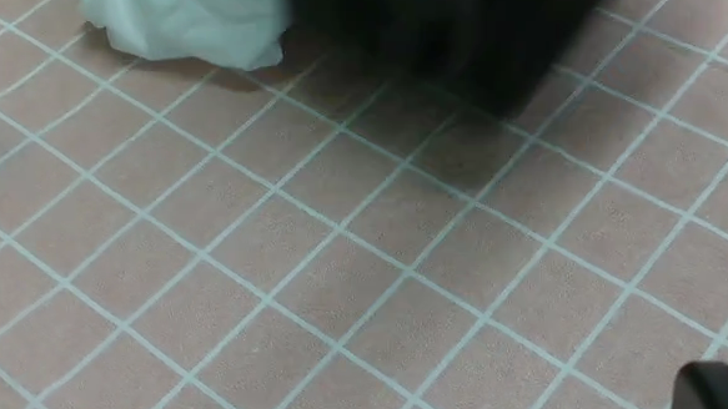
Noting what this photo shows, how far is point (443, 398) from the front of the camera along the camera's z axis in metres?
0.45

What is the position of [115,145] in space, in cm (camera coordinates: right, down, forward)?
(-12.2, -2.9, 55.0)

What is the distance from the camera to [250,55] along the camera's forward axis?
571 millimetres

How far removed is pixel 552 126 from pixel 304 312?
0.15 meters

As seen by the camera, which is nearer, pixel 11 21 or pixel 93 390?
pixel 93 390

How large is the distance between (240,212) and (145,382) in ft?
0.31

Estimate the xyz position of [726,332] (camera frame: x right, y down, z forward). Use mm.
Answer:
(145, 51, 458)

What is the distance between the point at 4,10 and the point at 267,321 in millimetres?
268

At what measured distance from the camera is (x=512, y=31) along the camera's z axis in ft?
1.73

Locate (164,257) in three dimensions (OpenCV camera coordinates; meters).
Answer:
(-0.089, 0.024, 0.503)

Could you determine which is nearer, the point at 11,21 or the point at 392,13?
the point at 392,13

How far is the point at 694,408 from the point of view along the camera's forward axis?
0.11 metres

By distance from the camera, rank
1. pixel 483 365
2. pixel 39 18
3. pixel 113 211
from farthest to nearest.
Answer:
pixel 39 18 > pixel 113 211 > pixel 483 365

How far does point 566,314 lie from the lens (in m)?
0.47

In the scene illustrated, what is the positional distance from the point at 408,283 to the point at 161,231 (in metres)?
0.12

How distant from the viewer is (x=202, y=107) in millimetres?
564

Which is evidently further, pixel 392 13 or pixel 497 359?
pixel 392 13

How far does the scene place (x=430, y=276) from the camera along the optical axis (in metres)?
0.49

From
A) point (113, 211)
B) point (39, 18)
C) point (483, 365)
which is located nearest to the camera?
point (483, 365)

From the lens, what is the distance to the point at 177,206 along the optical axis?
52.2 cm

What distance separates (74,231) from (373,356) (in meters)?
0.15

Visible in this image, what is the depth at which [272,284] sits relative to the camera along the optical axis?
48.9 cm

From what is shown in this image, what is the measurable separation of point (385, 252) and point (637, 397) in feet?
0.40
